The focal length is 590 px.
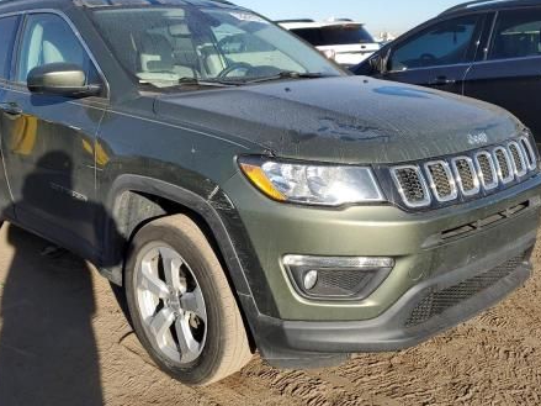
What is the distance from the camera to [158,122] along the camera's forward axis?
8.77ft

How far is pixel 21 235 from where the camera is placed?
198 inches

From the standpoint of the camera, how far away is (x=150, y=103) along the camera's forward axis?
2.79 meters

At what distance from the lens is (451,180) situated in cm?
239

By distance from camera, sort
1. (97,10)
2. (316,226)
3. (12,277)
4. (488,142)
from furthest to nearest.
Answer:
(12,277) → (97,10) → (488,142) → (316,226)

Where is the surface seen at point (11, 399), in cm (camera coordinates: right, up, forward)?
(-120, -91, 269)

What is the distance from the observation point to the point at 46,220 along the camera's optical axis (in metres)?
3.48

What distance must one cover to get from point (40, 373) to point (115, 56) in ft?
5.45

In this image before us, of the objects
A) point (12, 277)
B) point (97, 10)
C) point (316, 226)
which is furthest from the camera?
point (12, 277)

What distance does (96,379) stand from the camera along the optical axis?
2841 mm

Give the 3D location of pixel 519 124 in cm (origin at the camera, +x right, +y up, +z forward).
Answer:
(128, 41, 312)

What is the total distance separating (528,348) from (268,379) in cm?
135

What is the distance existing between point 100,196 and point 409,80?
12.6ft

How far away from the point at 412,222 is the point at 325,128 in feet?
1.69

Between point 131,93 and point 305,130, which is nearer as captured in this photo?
point 305,130

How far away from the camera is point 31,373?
290cm

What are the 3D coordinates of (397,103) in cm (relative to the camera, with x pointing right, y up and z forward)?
(60, 48, 285)

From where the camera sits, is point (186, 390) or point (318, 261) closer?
point (318, 261)

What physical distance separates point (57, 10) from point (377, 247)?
2.43 meters

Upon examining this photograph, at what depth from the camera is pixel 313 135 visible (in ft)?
7.67

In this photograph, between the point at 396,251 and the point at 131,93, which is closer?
the point at 396,251

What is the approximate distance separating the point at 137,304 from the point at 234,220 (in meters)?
0.91

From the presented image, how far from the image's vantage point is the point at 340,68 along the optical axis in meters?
4.02
